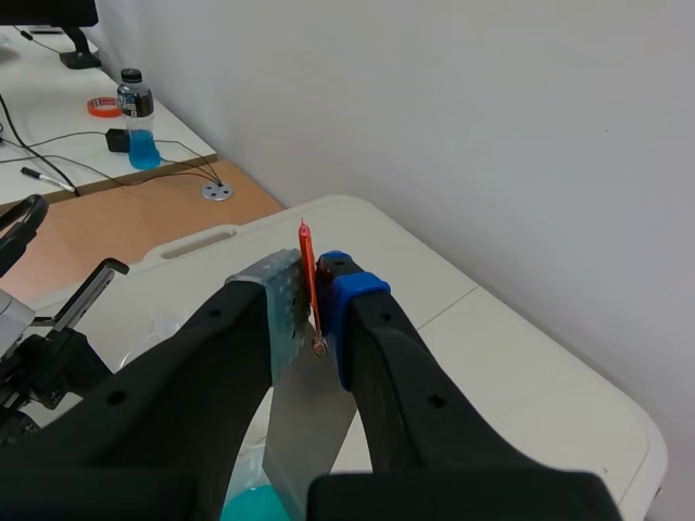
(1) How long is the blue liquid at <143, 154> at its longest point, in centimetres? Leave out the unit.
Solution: 9.1
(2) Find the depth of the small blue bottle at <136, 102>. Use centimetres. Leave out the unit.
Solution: 90.7
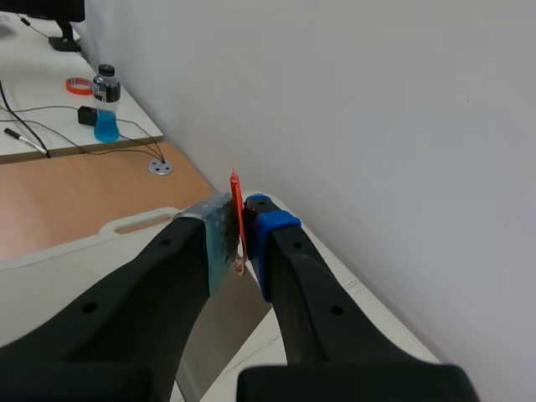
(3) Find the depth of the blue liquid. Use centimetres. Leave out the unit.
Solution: 98.6
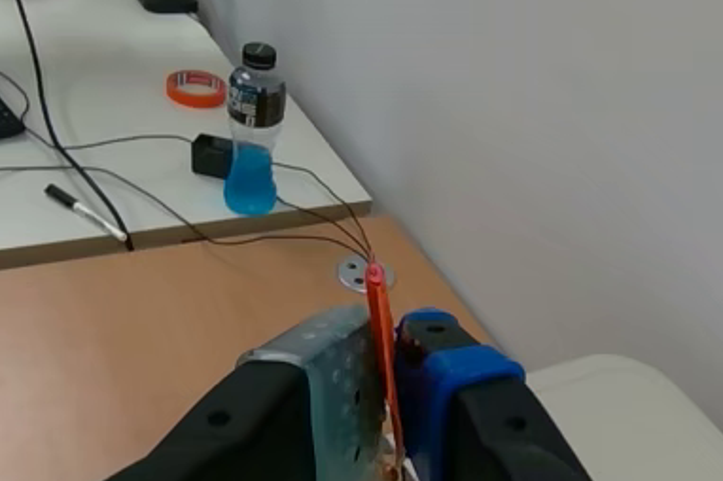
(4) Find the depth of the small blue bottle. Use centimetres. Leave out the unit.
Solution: 88.4
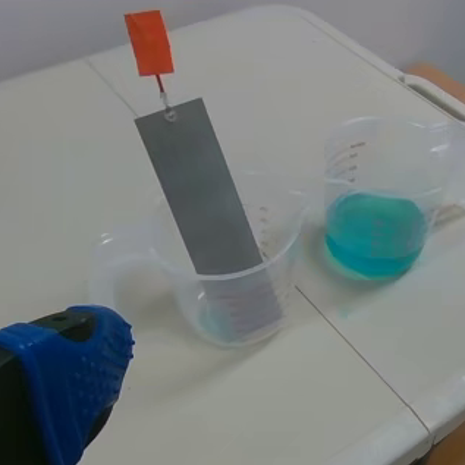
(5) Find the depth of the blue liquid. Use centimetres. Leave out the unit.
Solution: 41.0
